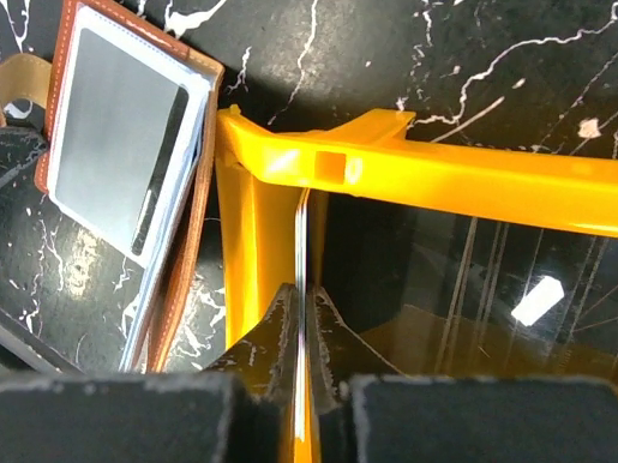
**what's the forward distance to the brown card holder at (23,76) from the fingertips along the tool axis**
~0.104 m

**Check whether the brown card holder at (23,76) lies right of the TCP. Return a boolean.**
False

